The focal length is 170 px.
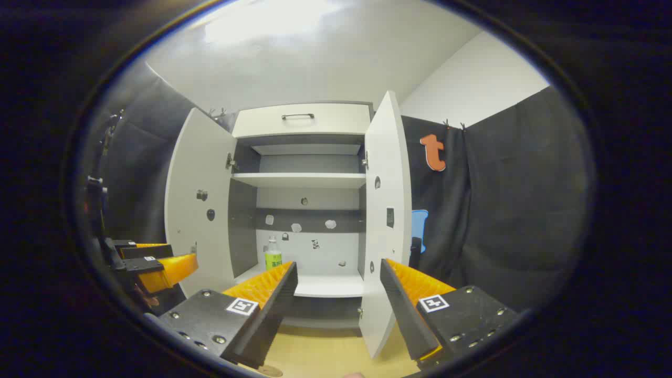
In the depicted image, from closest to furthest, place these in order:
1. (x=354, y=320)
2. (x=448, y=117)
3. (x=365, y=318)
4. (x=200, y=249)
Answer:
(x=200, y=249) < (x=365, y=318) < (x=354, y=320) < (x=448, y=117)

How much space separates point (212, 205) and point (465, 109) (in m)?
1.84

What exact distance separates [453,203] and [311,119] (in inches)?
39.55

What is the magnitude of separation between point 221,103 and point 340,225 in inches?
109.73

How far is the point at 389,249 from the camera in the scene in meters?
0.30

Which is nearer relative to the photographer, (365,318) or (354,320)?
(365,318)

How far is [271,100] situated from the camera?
208.4cm

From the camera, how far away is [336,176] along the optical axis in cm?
54.3

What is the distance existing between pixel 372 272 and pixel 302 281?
38.1 cm

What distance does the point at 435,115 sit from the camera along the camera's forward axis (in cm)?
141.0

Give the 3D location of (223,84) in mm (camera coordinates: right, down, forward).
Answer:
(-1555, -1690, 1441)

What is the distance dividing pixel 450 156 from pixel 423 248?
2.373 feet

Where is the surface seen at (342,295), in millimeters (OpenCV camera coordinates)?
(19, 424, 508)

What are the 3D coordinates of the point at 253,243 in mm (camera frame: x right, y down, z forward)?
(-400, 276, 704)

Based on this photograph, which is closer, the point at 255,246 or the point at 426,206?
the point at 255,246

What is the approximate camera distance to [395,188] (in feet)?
0.98

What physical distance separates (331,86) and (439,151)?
184.0cm

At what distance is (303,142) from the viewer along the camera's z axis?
2.058 ft

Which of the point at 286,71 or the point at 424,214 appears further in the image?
the point at 286,71

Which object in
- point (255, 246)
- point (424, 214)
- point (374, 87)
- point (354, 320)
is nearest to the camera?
point (354, 320)

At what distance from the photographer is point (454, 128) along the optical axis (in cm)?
101.6

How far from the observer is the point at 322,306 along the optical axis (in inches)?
26.70

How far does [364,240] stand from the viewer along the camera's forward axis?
0.62 meters
